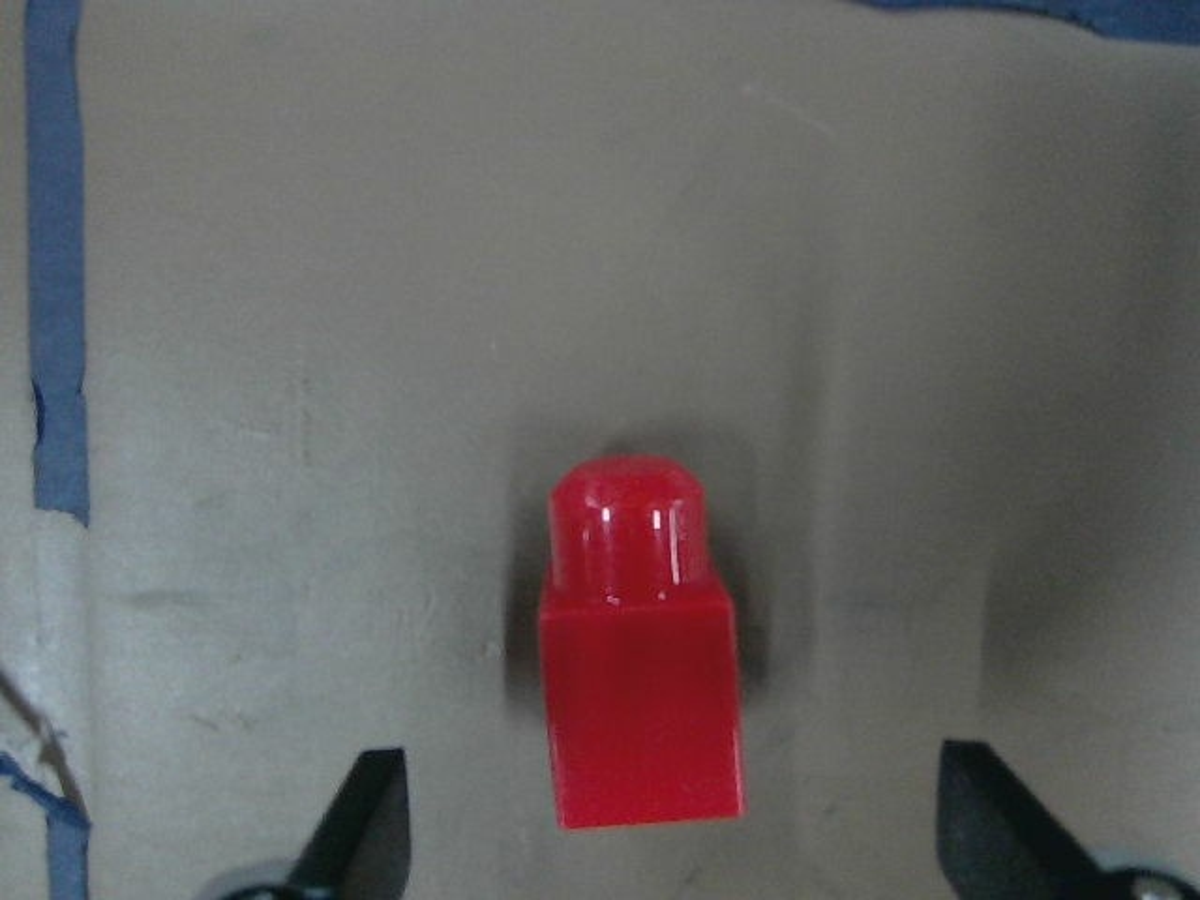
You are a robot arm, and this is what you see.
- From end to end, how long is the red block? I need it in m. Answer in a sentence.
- Lengthwise, the red block comes in at around 0.059 m.
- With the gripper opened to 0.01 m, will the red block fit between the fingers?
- no
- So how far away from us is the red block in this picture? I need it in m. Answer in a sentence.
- By my estimate, the red block is 0.138 m from the camera.
